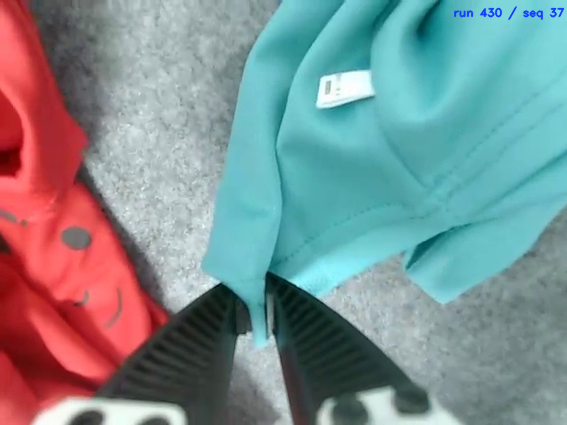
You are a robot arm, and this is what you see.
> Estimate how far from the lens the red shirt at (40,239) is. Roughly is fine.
about 6 in
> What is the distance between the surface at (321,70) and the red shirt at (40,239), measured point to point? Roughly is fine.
about 4 in
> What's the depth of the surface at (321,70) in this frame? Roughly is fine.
about 5 in
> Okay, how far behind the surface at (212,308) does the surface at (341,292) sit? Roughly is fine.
about 2 in
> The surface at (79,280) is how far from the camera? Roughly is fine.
about 6 in
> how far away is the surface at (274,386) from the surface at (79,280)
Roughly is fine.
about 4 in
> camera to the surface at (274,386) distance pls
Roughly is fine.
about 7 in
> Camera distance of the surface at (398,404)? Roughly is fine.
about 3 in
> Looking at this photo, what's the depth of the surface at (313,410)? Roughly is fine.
about 3 in
